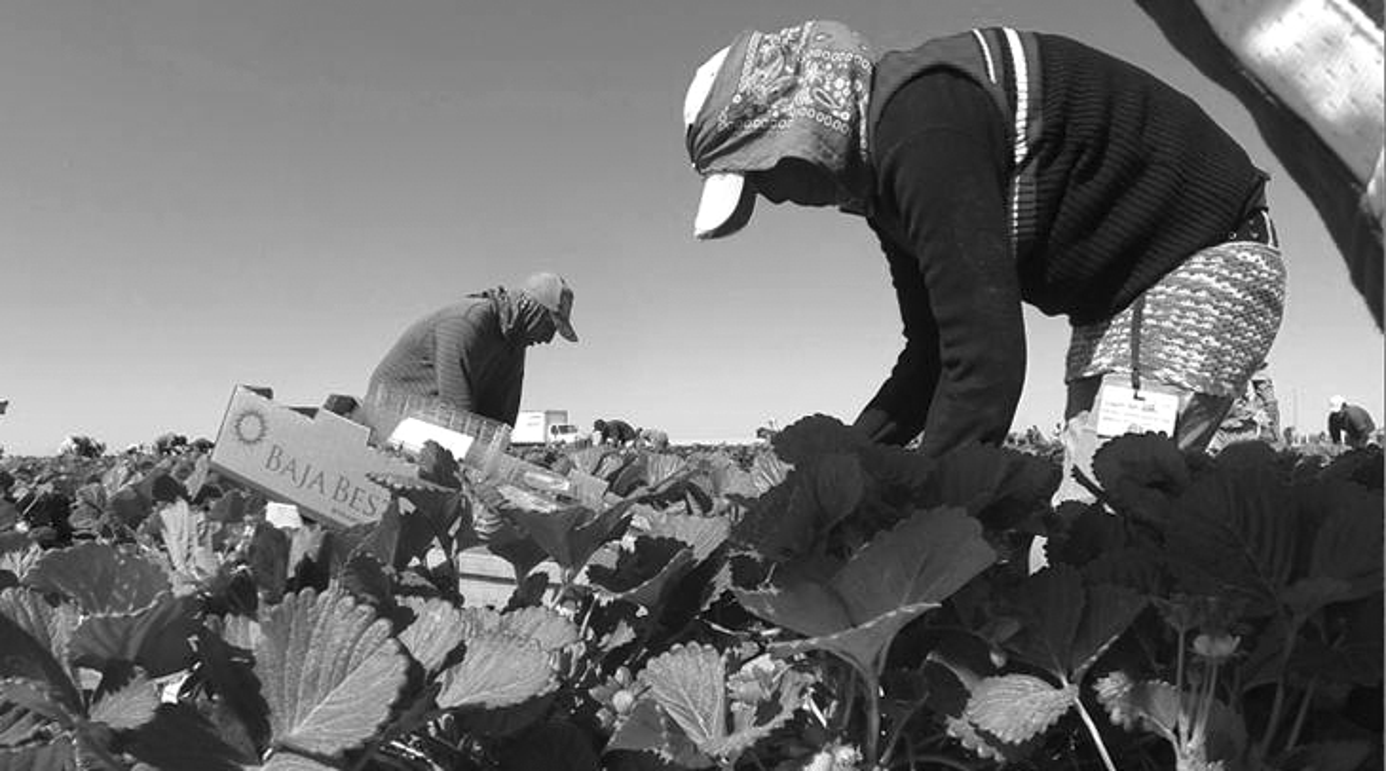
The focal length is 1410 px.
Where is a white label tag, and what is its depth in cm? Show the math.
Position in the image: (1136, 411)
Edge pixels: (1098, 411), (1178, 413)
Size in pixels = √((1178 - 1098)² + (413 - 411)²) = 80 px
Real size ≈ 12.9 cm
Distance = focal length × real size / size in pixels = 1410 × 12.9 / 80 = 227.4 cm
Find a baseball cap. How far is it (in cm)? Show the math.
Position in the image: (720, 185)
Edge pixels: (703, 63), (726, 234)
Size in pixels = √((726 - 703)² + (234 - 63)²) = 173 px
Real size ≈ 29.7 cm
Distance = focal length × real size / size in pixels = 1410 × 29.7 / 173 = 242.1 cm
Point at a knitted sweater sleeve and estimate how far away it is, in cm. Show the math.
Position in the image: (950, 268)
Edge pixels: (942, 75), (957, 443)
Size in pixels = √((957 - 942)² + (443 - 75)²) = 368 px
Real size ≈ 55.8 cm
Distance = focal length × real size / size in pixels = 1410 × 55.8 / 368 = 213.8 cm
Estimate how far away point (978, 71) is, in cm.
220.4
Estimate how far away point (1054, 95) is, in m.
2.239
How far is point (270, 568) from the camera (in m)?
1.436
